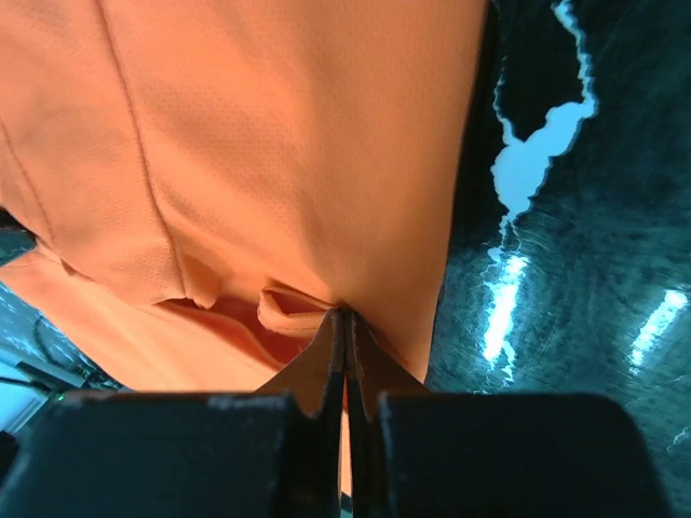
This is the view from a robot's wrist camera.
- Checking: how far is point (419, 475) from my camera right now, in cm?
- 3.0 centimeters
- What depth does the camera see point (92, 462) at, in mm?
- 31 millimeters
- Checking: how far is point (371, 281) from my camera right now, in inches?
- 4.5 inches
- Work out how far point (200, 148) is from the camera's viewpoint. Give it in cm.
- 9.8 centimeters
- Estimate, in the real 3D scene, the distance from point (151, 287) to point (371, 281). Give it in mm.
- 76 millimeters
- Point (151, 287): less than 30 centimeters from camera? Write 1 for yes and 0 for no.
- 1
